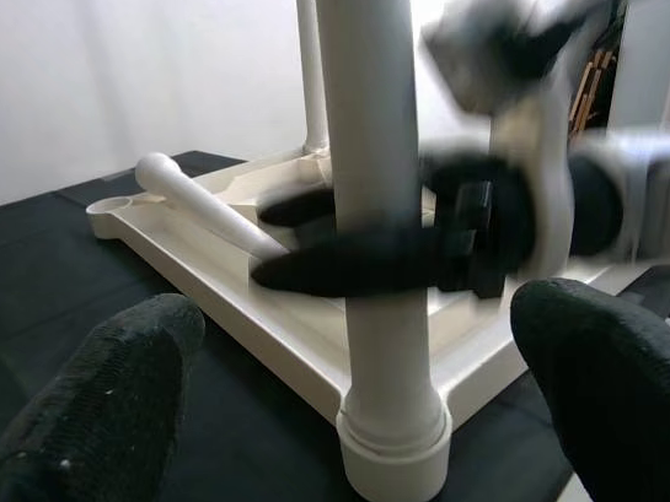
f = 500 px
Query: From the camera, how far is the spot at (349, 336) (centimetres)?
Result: Depth: 21.3 cm.
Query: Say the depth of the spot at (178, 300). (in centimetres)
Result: Its depth is about 9.7 cm.
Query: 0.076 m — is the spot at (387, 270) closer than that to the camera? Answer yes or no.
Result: No
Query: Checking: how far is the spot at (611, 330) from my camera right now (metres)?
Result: That's 0.074 m.
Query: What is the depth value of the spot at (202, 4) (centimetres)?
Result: 80.7 cm.
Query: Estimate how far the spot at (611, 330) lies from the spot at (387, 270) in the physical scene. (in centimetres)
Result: About 9.1 cm, straight-line.
